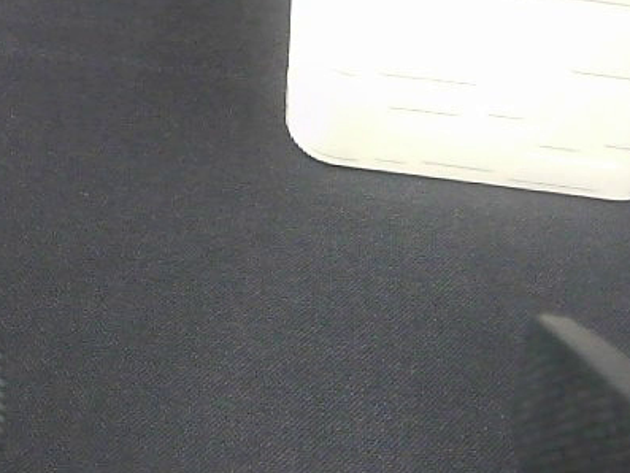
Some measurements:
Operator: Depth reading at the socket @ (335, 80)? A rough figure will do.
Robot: No socket in this image.
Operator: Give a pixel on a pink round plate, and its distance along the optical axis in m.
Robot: Can't see any pink round plate.
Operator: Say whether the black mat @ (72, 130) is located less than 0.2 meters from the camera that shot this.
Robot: No.
